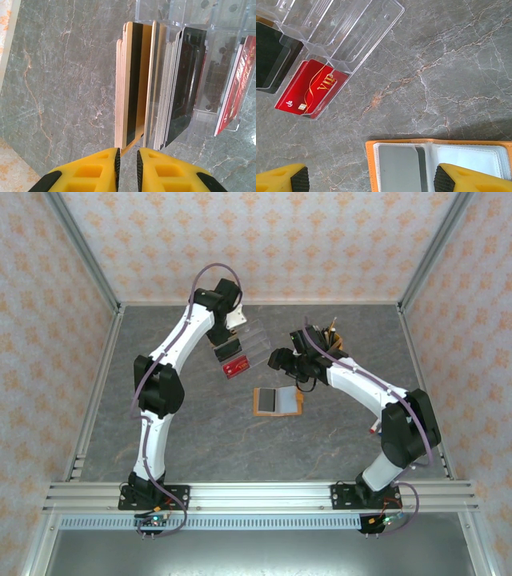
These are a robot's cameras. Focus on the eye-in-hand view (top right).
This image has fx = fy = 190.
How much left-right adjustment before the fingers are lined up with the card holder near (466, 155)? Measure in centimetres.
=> My estimate is 8.5 cm to the right.
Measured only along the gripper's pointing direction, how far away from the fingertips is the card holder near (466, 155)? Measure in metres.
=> 0.061 m from the fingertips.
